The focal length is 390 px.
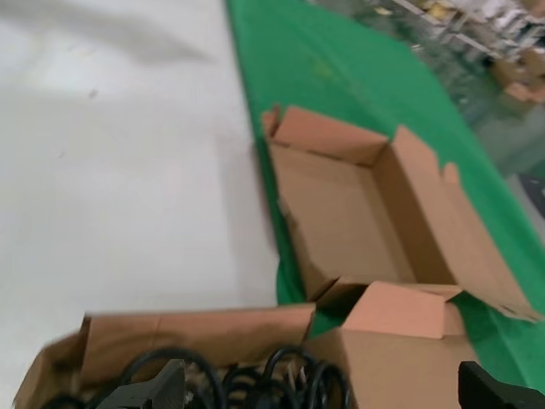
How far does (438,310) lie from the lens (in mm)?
416

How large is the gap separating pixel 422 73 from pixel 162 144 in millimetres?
775

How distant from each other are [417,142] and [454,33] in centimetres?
474.3

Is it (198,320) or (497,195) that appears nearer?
(198,320)

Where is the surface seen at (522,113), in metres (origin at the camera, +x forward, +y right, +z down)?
(4.046, 2.699, -0.978)

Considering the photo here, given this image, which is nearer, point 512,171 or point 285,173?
point 285,173

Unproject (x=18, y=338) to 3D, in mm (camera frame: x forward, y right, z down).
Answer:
(270, -172, 91)

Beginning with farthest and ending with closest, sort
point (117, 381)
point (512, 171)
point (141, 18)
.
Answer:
point (512, 171) → point (141, 18) → point (117, 381)

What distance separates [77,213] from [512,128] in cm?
418.9

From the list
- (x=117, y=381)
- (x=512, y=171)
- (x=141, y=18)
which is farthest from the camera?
(x=512, y=171)

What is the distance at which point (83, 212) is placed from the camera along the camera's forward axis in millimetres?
347

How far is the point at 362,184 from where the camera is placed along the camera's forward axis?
0.555 m

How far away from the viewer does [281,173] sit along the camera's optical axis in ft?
1.594

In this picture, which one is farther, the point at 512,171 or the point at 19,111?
the point at 512,171

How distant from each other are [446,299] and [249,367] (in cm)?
24.9

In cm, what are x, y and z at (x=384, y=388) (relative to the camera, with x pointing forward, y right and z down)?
(32.8, 9.6, 15.9)

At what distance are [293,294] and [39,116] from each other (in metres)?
0.302

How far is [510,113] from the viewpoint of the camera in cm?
388.9

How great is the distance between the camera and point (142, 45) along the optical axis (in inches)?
20.92

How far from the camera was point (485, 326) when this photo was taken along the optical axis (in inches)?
18.22

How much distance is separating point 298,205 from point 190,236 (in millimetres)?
145

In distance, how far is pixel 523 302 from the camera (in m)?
0.554

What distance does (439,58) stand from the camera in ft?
13.034
